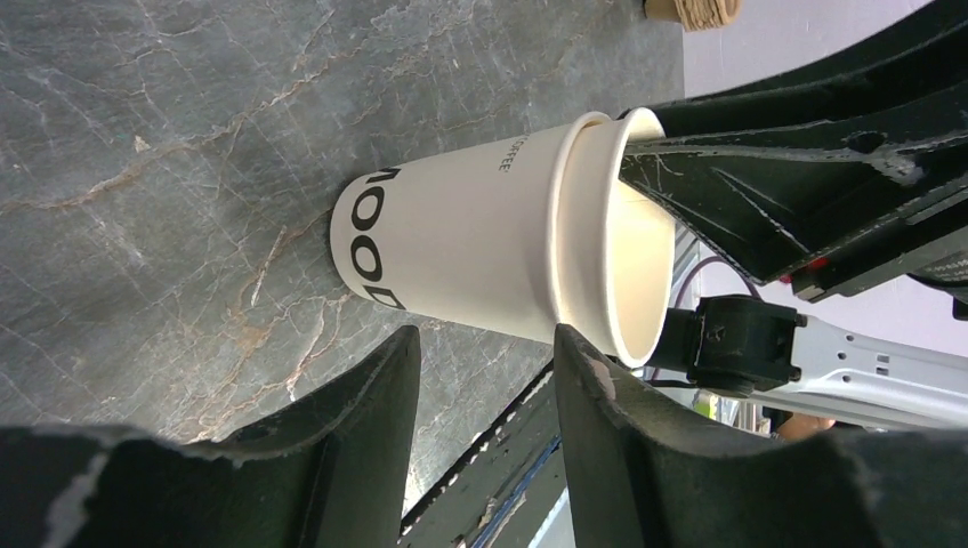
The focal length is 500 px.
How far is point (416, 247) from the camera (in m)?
0.178
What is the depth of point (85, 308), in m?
0.149
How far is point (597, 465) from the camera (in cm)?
8.8
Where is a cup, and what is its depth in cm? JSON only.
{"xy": [495, 236], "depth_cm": 15.5}
